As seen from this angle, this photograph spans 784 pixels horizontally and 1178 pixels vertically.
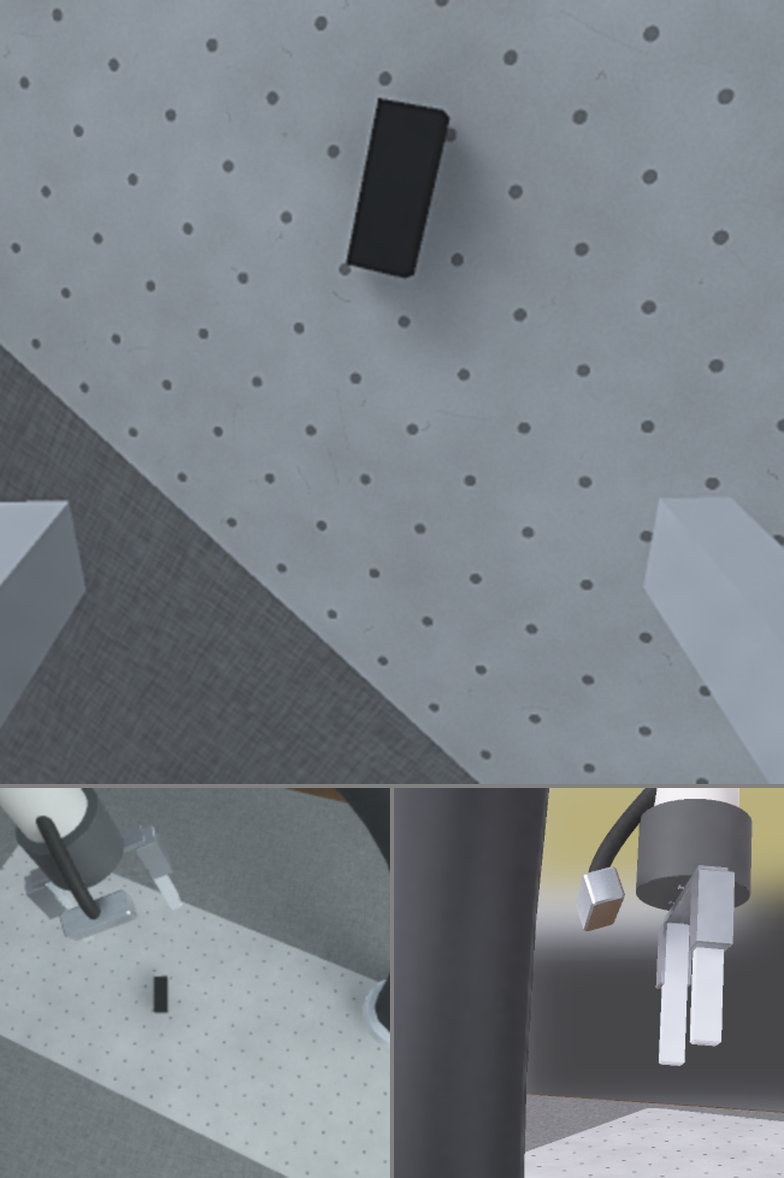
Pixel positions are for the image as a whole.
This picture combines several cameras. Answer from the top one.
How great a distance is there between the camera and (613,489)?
0.194 metres

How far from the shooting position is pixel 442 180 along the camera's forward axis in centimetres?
18.3

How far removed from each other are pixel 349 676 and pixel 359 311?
133 mm

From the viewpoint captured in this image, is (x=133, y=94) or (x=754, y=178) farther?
(x=133, y=94)

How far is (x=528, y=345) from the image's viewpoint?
0.620 ft

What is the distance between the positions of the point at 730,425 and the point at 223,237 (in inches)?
6.23

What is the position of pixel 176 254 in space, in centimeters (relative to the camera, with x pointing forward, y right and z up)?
(20.5, -7.0, 4.5)

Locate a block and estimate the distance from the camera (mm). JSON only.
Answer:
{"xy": [396, 187], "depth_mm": 172}

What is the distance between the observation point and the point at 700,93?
165 millimetres

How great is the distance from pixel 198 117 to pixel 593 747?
238 millimetres

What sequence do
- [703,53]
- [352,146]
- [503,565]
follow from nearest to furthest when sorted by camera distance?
[703,53]
[352,146]
[503,565]

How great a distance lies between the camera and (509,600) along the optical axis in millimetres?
210

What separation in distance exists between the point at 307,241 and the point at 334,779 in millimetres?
200

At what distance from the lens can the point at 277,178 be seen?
19.2 centimetres

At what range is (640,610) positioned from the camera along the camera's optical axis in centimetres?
20.2

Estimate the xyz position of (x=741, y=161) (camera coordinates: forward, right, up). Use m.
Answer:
(0.166, 0.088, 0.058)

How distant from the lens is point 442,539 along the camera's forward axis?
8.27 inches

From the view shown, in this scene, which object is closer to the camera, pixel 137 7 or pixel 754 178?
pixel 754 178
